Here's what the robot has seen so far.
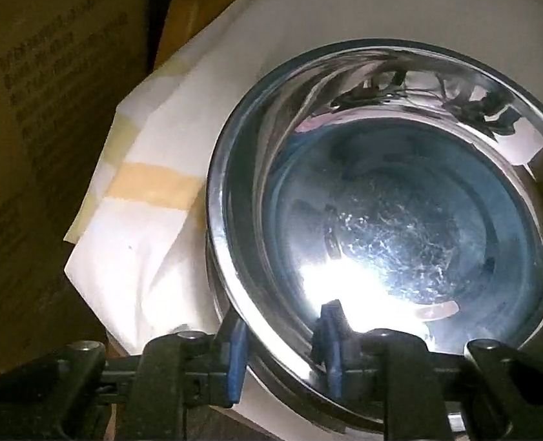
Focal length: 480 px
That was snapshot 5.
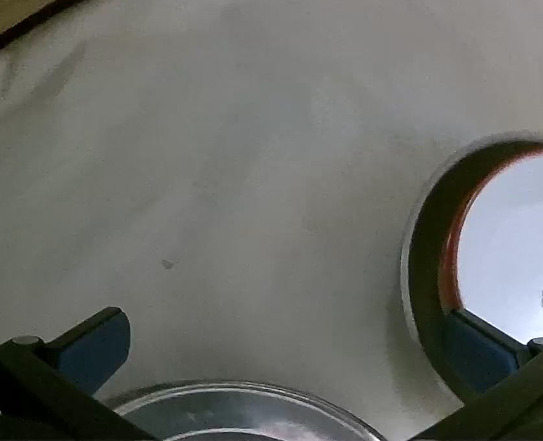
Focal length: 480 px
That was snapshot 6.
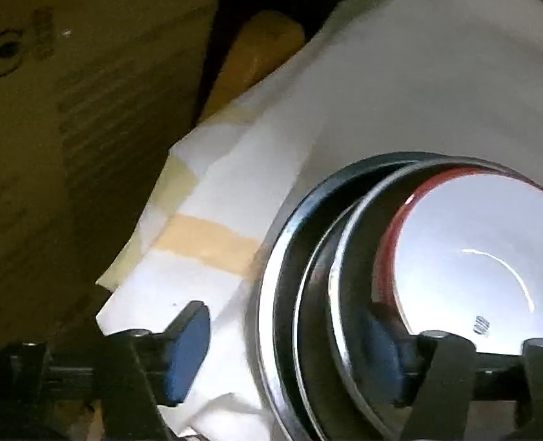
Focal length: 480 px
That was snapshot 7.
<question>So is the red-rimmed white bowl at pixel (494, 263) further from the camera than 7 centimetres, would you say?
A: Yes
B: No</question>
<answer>A</answer>
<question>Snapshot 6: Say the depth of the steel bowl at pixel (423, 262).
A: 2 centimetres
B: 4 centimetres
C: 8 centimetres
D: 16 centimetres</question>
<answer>D</answer>
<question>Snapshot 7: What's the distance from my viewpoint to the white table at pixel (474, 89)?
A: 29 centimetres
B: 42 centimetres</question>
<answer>A</answer>
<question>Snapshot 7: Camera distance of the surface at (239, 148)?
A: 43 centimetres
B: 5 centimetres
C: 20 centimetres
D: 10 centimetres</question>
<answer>C</answer>
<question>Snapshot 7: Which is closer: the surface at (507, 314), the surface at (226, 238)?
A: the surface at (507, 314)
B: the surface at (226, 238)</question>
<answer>A</answer>
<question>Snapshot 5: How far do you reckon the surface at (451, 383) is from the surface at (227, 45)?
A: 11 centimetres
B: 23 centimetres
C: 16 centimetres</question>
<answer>C</answer>
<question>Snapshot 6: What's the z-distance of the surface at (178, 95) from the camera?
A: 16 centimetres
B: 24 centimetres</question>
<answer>B</answer>
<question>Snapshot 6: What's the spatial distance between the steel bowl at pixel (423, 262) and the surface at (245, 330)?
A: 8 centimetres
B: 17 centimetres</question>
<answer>A</answer>
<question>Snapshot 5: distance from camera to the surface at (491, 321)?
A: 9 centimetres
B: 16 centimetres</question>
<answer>B</answer>
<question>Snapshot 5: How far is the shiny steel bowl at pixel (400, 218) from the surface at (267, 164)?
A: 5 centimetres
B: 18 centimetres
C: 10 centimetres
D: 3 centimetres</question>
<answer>A</answer>
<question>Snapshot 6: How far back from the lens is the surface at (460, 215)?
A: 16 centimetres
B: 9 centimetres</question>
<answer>A</answer>
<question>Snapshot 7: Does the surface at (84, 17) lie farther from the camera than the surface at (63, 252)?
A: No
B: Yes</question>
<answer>A</answer>
